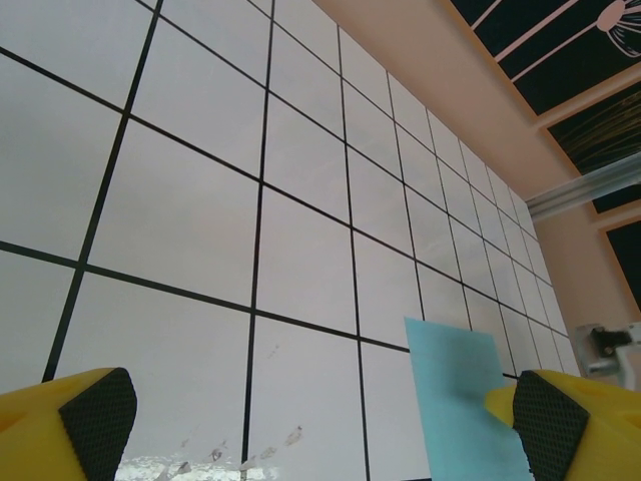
- Which way in the onboard image, up or down, gets the tool pointing at the teal paper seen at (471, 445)?
= down
- What is the lateral distance, with direction, from the gripper tips to the teal paper? I need it in mm. Count left as positive.
= -139
- How far does the arm still need to advance before the fingertips are even with the teal paper? I need it in mm.
= 175
